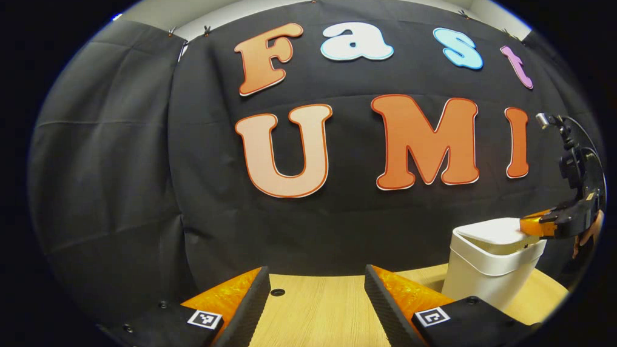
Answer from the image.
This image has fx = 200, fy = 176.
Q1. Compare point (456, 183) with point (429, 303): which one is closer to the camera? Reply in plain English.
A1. point (429, 303)

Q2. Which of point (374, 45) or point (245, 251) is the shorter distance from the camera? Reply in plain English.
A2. Point (374, 45) is closer.

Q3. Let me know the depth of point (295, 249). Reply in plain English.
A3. The depth is 0.585 m.

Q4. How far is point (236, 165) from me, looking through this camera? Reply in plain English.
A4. Point (236, 165) sits about 0.632 m away.

